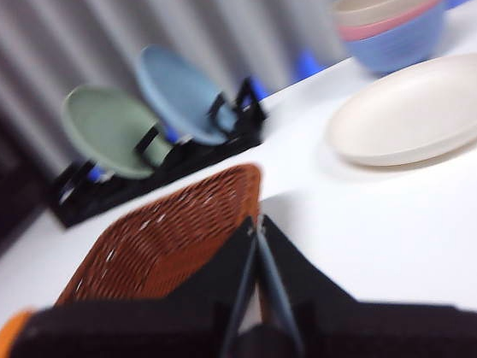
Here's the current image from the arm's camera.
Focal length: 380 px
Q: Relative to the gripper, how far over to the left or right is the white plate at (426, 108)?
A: Around 7.4 in right.
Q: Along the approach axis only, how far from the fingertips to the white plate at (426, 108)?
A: That'd be 12.5 in.
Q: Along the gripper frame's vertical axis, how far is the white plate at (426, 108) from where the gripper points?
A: The gripper should go 1.5 in down.
